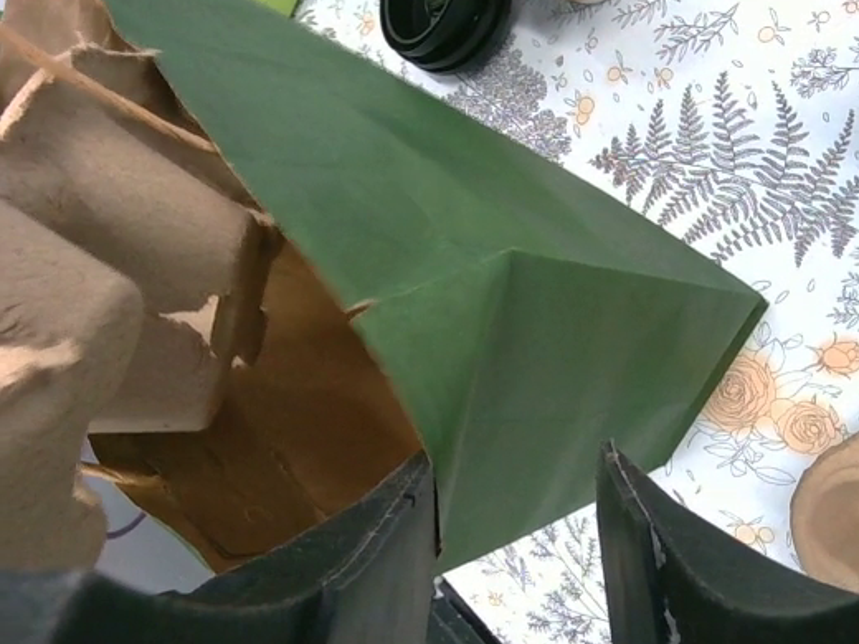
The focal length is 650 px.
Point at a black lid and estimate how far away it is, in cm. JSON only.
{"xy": [446, 23], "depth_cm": 38.7}
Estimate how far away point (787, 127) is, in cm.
33.3
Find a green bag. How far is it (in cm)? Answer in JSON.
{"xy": [512, 367], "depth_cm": 15.7}
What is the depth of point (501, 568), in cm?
44.2
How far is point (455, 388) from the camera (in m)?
0.139
